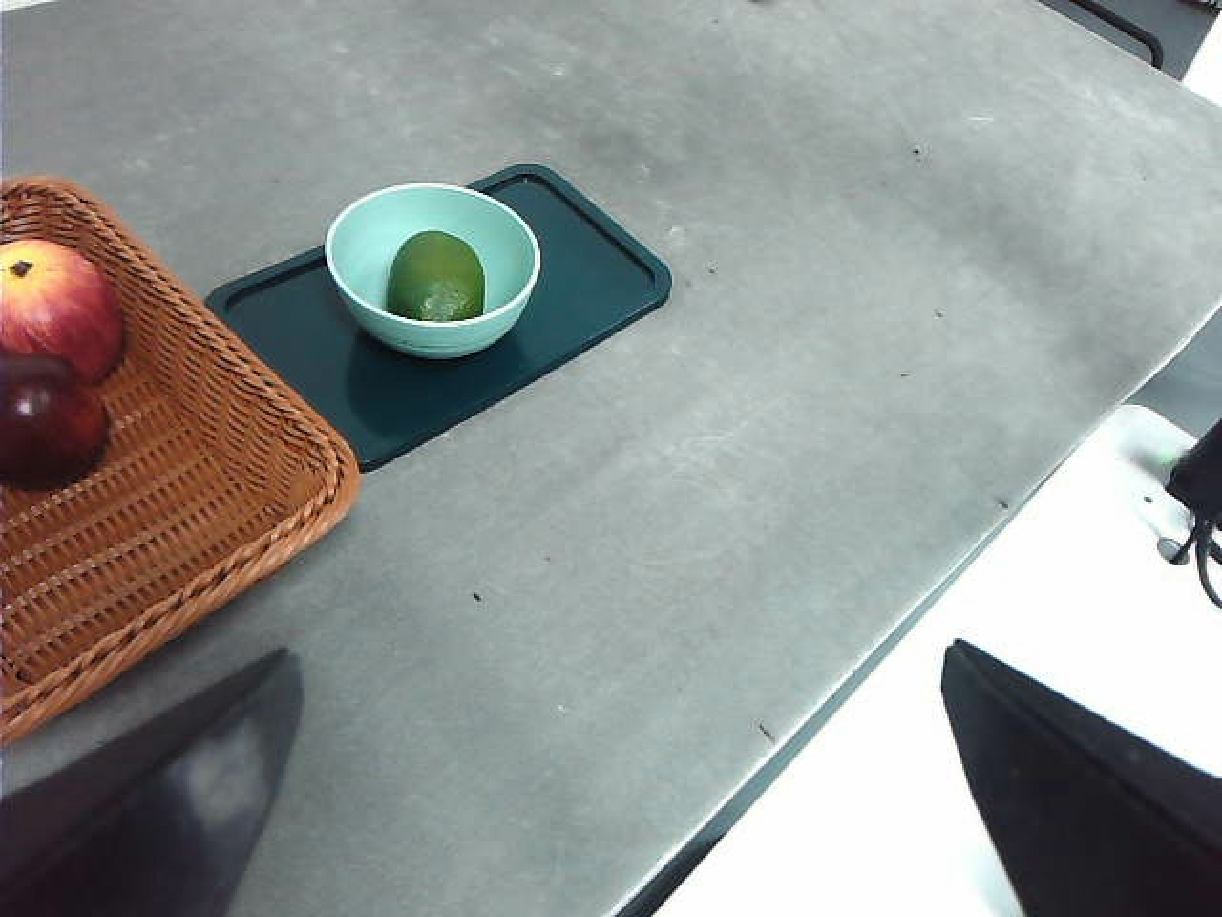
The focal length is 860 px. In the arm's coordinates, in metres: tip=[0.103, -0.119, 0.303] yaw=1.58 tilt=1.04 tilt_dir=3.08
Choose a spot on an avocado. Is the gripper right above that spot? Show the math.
Avocado: pixel (436, 274)
Where the gripper would land: below the picture
Gap right in the picture ≈ -0.085 m
Gap up in the picture ≈ 0.352 m
Picture right, in the arm's axes = (cos(yaw), sin(yaw)) = (cos(1.58), sin(1.58)) = (-0.009, 1.000)
Picture up, in the arm's axes = (-sin(yaw), cos(yaw)) = (-1.000, -0.009)
Move = gap right × picture right + gap up × picture up = -0.085 × (-0.009, 1.000) + 0.352 × (-1.000, -0.009) = (-0.351, -0.088) m
Target = tip + move = (0.103, -0.119) + (-0.351, -0.088) = (-0.248, -0.207) m
Distance to move = √((-0.351)² + (-0.088)²) = 0.362 m
Lined up (within 0.02 m)? 0.362 ≥ 0.02, so no
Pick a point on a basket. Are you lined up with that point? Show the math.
Basket: pixel (191, 497)
Where the gripper would land: below the picture
Gap right in the picture ≈ -0.191 m
Gap up in the picture ≈ 0.210 m
Picture right, in the arm's axes = (cos(yaw), sin(yaw)) = (cos(1.58), sin(1.58)) = (-0.009, 1.000)
Picture up, in the arm's axes = (-sin(yaw), cos(yaw)) = (-1.000, -0.009)
Move = gap right × picture right + gap up × picture up = -0.191 × (-0.009, 1.000) + 0.210 × (-1.000, -0.009) = (-0.208, -0.193) m
Target = tip + move = (0.103, -0.119) + (-0.208, -0.193) = (-0.105, -0.312) m
Distance to move = √((-0.208)² + (-0.193)²) = 0.284 m
Lined up (within 0.02 m)? 0.284 ≥ 0.02, so no
